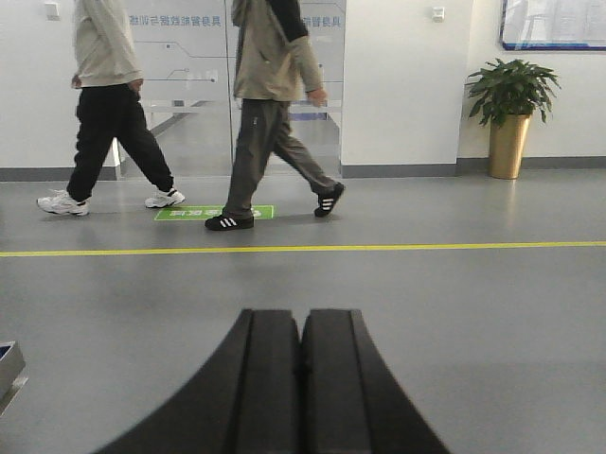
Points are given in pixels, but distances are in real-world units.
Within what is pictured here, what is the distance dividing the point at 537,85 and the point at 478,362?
2661 mm

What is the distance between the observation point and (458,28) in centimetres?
348.5

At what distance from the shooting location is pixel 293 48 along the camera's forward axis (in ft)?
7.234

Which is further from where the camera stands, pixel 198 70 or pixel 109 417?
pixel 198 70

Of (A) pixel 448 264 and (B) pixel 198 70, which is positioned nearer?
(A) pixel 448 264

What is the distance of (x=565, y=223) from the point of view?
2790mm

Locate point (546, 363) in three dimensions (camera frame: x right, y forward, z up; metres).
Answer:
(0.831, 1.563, -0.519)

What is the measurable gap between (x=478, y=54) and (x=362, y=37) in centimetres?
100.5

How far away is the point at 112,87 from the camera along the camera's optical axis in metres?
2.626

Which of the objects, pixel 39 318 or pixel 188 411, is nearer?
pixel 188 411

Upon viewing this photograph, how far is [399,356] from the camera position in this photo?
5.252ft

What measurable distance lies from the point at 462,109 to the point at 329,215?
1.593m

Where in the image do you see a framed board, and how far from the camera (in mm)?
(554, 24), 3734 mm

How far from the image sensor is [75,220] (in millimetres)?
2907

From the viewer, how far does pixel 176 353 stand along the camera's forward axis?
1615 millimetres

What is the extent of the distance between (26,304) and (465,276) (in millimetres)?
1902

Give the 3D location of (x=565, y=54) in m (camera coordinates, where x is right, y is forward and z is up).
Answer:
(2.158, 3.771, 1.232)

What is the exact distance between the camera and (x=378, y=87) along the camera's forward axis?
3.589m
